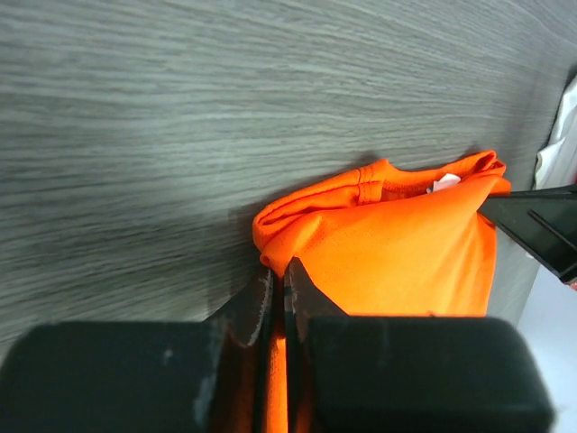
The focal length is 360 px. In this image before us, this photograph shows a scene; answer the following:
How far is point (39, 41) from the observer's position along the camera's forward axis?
3.15 inches

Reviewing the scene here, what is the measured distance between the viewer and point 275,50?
12.2 cm

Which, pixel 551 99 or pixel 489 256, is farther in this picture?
pixel 551 99

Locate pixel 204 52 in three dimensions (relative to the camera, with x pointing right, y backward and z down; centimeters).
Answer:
(-2.6, -10.6, -5.0)

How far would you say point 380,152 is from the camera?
18.3cm

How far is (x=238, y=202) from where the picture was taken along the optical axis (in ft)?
0.435

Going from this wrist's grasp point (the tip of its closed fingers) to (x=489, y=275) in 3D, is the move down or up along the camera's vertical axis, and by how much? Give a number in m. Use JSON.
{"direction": "down", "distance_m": 0.032}

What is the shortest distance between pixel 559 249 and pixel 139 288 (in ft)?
0.997

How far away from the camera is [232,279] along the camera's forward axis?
14.3cm

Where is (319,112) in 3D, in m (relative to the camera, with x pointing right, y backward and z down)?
(0.012, -0.146, -0.044)

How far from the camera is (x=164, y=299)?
124mm

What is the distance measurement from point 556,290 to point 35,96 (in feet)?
2.727

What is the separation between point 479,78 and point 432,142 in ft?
0.203

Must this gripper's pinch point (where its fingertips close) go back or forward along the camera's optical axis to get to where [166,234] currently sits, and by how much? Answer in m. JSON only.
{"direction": "back", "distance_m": 0.033}

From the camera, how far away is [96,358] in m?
0.031

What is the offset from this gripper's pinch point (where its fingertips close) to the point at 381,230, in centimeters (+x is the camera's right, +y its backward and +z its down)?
(5.1, -3.2, -1.2)

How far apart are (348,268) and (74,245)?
118mm

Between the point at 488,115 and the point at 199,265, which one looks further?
the point at 488,115

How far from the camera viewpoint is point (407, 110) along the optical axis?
0.618 feet

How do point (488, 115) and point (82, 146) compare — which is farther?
point (488, 115)

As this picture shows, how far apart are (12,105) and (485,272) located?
332 millimetres

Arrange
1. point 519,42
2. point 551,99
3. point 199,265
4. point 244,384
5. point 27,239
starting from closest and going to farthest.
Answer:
point 244,384 < point 27,239 < point 199,265 < point 519,42 < point 551,99

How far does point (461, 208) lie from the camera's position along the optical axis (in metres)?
0.231

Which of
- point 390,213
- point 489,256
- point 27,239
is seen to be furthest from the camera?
point 489,256

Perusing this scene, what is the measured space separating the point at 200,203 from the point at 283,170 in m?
0.038

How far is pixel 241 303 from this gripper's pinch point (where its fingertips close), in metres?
0.058

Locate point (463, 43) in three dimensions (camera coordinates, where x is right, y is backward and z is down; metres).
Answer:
(0.103, -0.206, -0.103)
